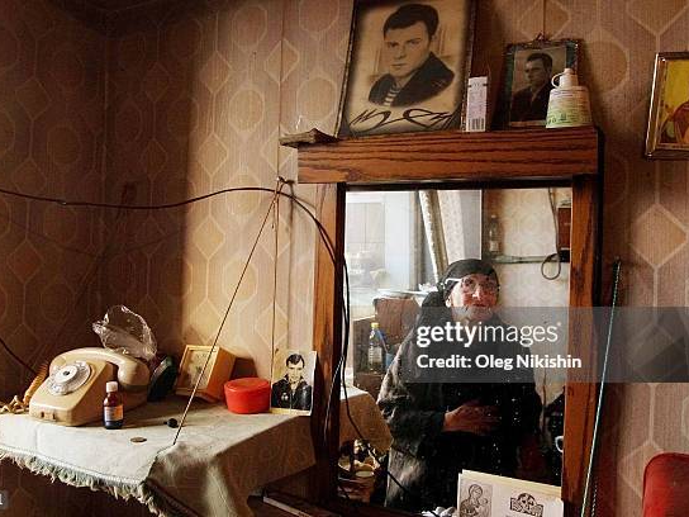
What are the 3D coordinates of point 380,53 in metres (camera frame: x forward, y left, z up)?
(1.46, -0.09, 0.50)

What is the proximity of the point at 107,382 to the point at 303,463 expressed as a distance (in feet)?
1.66

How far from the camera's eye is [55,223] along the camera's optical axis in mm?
1762

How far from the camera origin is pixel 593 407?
121cm

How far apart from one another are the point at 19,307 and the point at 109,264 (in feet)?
0.96

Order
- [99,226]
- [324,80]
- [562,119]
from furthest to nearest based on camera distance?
[99,226] > [324,80] > [562,119]

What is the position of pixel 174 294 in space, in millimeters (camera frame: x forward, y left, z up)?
(1768, 506, -107)

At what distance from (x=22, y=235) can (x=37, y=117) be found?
0.34 m

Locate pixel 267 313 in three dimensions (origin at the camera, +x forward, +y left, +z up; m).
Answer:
(1.62, 0.21, -0.15)

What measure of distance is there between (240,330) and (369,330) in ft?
1.36

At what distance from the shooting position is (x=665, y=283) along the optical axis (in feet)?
3.97

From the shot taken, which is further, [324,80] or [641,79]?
[324,80]

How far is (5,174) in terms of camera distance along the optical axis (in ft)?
5.34

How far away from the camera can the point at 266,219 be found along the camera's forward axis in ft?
5.31

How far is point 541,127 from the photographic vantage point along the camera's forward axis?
4.20 feet

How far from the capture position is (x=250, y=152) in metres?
1.65

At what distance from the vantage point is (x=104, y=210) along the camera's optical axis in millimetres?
1889

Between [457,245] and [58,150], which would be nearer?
[457,245]

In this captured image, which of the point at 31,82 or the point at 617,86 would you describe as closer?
the point at 617,86

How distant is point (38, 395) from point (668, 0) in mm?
1622

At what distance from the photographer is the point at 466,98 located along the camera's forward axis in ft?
4.35

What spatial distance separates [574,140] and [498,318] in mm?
404

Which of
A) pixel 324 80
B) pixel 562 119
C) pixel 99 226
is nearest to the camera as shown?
pixel 562 119
